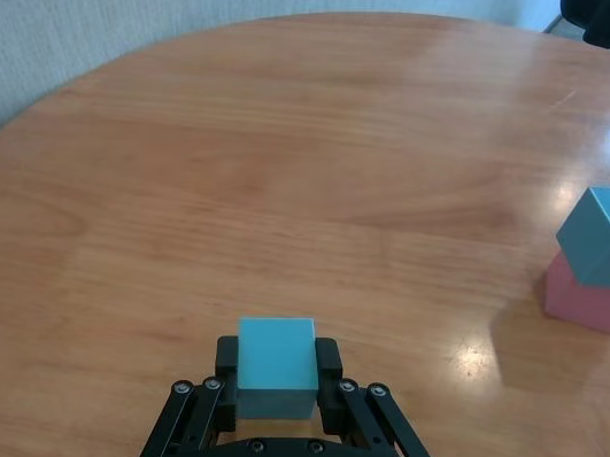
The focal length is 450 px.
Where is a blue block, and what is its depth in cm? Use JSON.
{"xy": [589, 237], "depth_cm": 18.4}
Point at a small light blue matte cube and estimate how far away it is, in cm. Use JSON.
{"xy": [278, 365], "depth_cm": 16.7}
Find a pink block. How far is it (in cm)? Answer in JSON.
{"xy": [594, 308], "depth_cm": 19.9}
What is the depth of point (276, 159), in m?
0.30
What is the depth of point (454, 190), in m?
0.28
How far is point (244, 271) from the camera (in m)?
0.24
